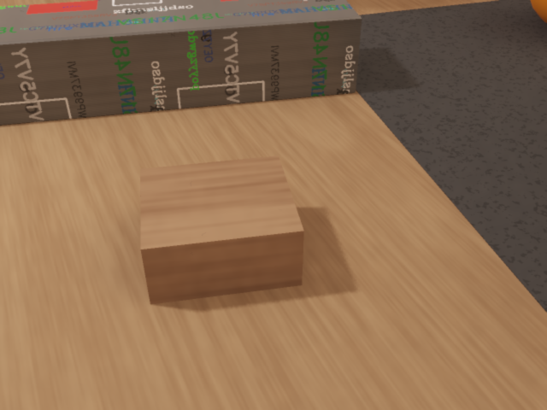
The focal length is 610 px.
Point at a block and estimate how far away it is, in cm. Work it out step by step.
Location: (219, 229)
Opposite edges: (140, 237), (298, 217)
Size in the image = sqrt((298 - 140)^2 + (237 - 217)^2) = 159 px
Real size ≈ 4.6 cm
Depth = focal length * real size / size in the image = 610 * 4.6 / 159 = 17.6 cm
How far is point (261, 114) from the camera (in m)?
0.276
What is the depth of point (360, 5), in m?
0.389
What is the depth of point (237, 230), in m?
0.176
